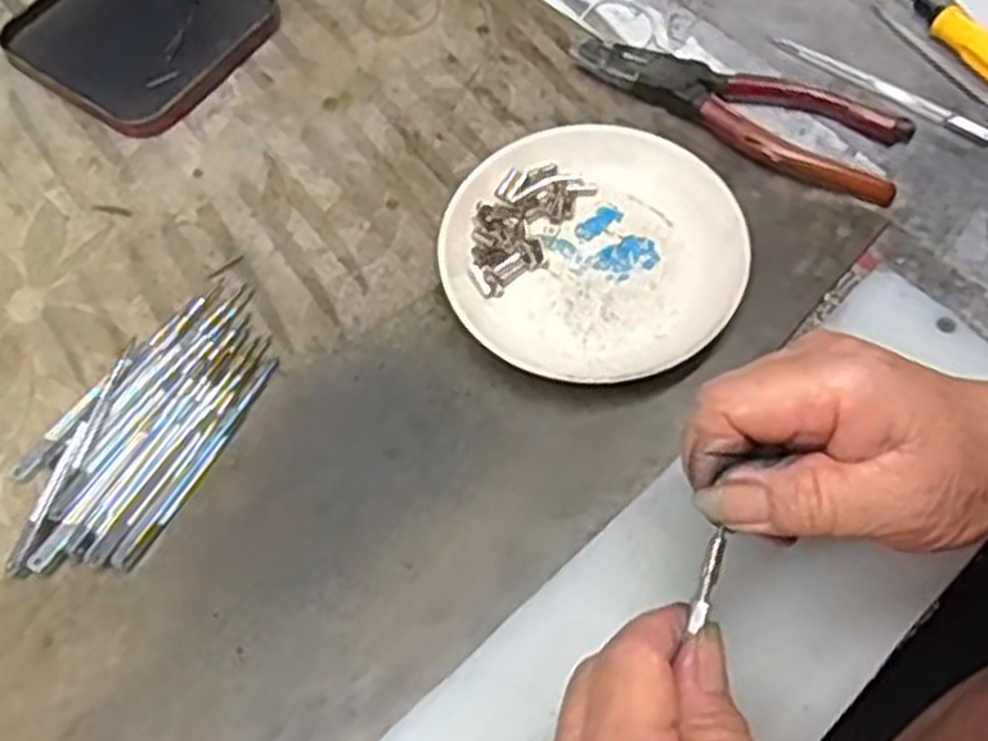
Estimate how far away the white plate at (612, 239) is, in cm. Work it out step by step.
Edge pixels: (435, 255), (751, 255)
Physical span across the line of sight: about 12.8 cm
Span in pixels = 751 - 435 = 316 px
Focal length: about 980 px
Depth = focal length * physical span / span in pixels = 980 * 12.8 / 316 = 39.7 cm
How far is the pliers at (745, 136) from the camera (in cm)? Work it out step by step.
Edge pixels: (587, 39), (895, 145)
Physical span across the line of sight: about 14.6 cm
Span in pixels = sqrt((895 - 587)^2 + (145 - 39)^2) = 326 px
Depth = focal length * physical span / span in pixels = 980 * 14.6 / 326 = 43.9 cm
